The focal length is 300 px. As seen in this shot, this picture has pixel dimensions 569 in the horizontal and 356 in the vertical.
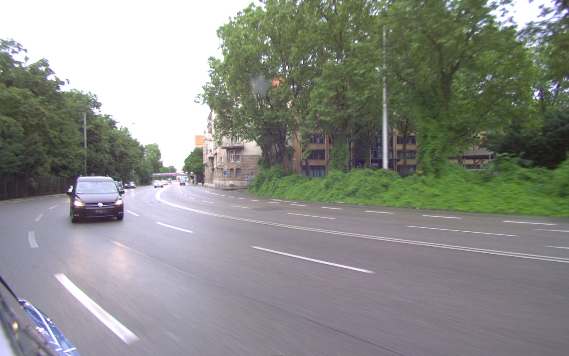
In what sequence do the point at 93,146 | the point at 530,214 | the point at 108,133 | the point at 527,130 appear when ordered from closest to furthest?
the point at 530,214, the point at 527,130, the point at 93,146, the point at 108,133

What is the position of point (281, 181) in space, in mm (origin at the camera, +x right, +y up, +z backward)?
(163, -430, -30369)

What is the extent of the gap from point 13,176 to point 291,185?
23.3m

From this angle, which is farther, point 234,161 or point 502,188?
point 234,161

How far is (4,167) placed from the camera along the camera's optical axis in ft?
67.3

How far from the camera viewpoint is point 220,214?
48.5 feet

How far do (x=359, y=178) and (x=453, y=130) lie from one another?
7.13 metres

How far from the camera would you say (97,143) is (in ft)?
175

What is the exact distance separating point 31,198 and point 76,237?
27050 millimetres

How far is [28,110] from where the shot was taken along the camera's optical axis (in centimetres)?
2872

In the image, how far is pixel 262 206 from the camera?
19.0 m

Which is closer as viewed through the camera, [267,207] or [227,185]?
[267,207]

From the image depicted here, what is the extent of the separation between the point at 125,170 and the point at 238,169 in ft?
95.1

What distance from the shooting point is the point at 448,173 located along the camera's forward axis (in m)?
19.2

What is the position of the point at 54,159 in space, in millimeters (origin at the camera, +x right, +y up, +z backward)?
(-26720, 2011, -35007)

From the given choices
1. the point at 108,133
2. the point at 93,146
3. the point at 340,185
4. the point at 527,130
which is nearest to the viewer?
the point at 340,185

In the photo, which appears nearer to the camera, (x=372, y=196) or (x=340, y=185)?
(x=372, y=196)

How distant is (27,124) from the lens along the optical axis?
29442 mm

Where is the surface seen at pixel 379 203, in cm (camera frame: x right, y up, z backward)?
(652, -166, -1945)

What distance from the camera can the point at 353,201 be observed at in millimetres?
20881

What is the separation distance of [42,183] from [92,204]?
24.0m

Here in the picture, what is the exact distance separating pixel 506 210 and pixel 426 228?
26.5ft

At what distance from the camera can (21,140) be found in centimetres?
3006
